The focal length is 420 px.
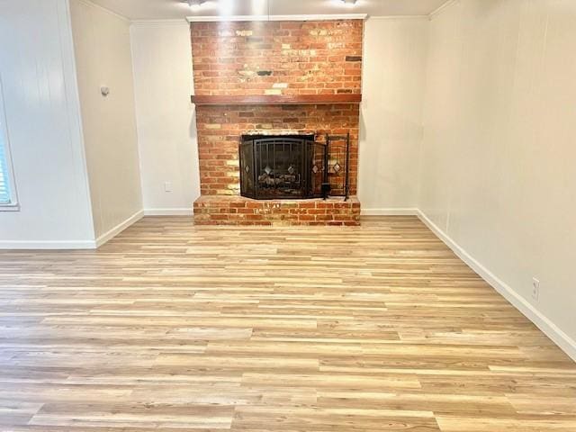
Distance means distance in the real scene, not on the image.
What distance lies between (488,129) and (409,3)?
1824mm

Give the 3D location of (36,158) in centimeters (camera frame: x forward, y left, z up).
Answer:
(408, 243, 55)

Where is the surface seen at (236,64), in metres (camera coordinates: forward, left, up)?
(5.14, 0.63, 1.84)

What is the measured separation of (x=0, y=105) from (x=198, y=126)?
2.09 metres

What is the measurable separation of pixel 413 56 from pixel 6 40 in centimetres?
429

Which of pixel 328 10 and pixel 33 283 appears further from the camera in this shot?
pixel 328 10

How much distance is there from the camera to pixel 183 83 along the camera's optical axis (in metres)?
5.26

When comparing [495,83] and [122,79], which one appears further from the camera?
[122,79]

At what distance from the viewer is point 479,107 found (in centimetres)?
354

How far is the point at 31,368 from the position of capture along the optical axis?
2.25 metres

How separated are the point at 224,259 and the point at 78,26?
2575 millimetres

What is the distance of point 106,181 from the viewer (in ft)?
15.0

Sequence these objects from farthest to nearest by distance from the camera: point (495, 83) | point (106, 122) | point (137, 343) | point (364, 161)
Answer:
point (364, 161)
point (106, 122)
point (495, 83)
point (137, 343)

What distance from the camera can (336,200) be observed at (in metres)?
5.14

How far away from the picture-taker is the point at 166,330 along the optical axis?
2.62m

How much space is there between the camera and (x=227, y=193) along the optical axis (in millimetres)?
5496

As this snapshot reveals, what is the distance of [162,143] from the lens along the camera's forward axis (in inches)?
215

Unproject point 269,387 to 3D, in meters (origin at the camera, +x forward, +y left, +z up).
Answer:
(2.06, 0.09, -0.84)

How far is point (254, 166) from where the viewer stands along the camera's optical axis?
518 cm

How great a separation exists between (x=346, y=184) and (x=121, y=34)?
3.19 meters

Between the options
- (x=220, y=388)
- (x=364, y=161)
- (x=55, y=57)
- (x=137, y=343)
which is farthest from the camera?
(x=364, y=161)

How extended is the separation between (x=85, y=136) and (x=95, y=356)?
2490 mm

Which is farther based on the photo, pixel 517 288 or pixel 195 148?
pixel 195 148
